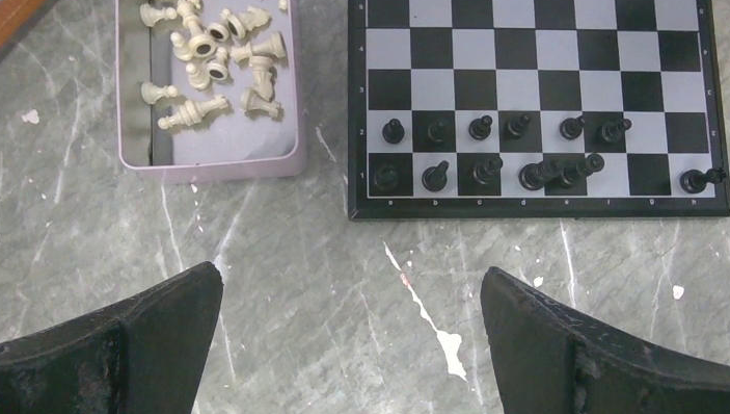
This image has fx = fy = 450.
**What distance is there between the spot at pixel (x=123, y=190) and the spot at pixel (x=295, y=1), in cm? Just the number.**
18.9

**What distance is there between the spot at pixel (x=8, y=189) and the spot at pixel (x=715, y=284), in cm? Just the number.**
53.2

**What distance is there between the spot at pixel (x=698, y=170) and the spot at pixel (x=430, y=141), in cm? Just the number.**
19.5

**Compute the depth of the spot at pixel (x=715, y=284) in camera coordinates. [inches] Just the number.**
13.0

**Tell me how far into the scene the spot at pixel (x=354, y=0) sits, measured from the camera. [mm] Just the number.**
339

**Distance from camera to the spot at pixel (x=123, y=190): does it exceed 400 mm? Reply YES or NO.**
NO

